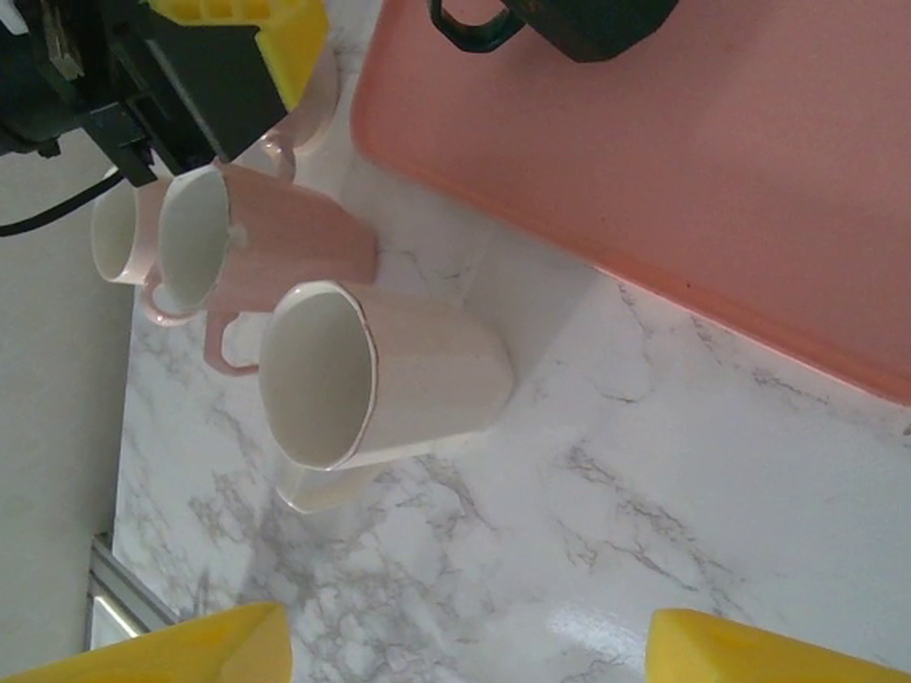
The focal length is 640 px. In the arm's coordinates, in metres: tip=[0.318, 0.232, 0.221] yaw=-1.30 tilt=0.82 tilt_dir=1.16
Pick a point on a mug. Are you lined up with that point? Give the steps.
Mug: at (377, 377)
Going straight down, the gripper lands at: (805, 504)
Gap right in the picture ≈ -0.130 m
Gap up in the picture ≈ 0.050 m
Picture right, in the arm's axes = (cos(yaw), sin(yaw)) = (cos(-1.30), sin(-1.30)) = (0.267, -0.964)
Picture up, in the arm's axes = (-sin(yaw), cos(yaw)) = (0.964, 0.267)
Move = gap right × picture right + gap up × picture up = -0.130 × (0.267, -0.964) + 0.050 × (0.964, 0.267) = (0.013, 0.139) m
New position = tip + move = (0.318, 0.232) + (0.013, 0.139) = (0.331, 0.371) m
Length of the move = √(0.013² + 0.139²) = 0.140 m
Lined up (within 0.02 m)? 0.140 ≥ 0.02, so no
